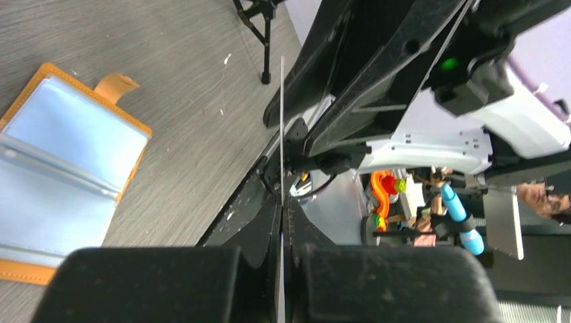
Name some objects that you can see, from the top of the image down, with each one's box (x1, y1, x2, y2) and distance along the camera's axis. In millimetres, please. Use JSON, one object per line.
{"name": "orange leather notebook", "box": [0, 63, 152, 285], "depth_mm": 233}
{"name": "blue cylinder", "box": [440, 184, 485, 255], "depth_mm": 723}

